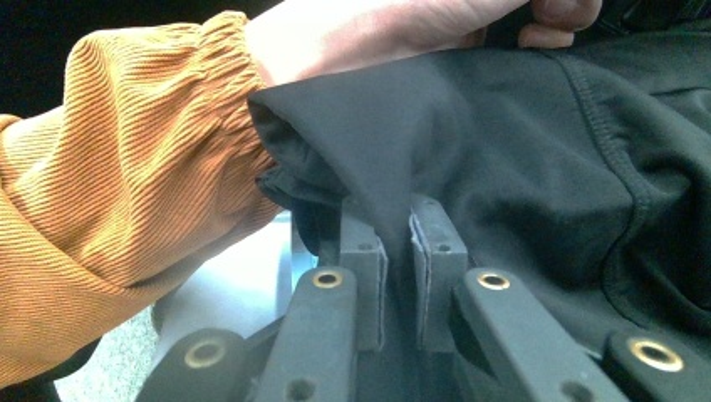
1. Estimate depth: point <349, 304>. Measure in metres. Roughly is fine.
Approximately 0.06 m
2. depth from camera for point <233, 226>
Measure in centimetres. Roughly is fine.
Approximately 18 cm
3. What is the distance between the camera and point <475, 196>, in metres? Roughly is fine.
Approximately 0.13 m
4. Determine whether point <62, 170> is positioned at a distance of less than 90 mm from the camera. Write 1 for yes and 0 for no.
0
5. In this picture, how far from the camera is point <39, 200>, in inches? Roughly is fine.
Approximately 6 in
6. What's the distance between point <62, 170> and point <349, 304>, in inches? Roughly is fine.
Approximately 6 in
